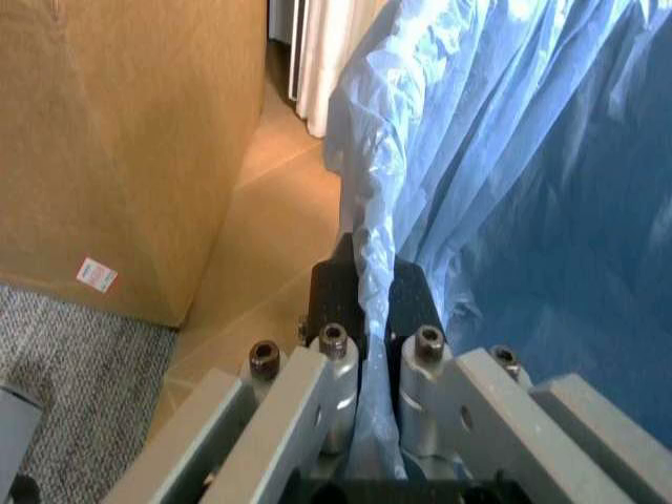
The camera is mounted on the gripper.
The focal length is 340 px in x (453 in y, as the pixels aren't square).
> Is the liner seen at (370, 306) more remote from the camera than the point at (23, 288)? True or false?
False
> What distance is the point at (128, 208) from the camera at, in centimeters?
27.4 cm
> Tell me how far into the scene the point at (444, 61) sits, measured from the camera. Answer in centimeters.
13.3 cm
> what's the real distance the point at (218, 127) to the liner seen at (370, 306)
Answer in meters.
0.355 m
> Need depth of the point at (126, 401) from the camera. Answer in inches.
15.1 in
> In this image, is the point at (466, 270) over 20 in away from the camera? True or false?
False
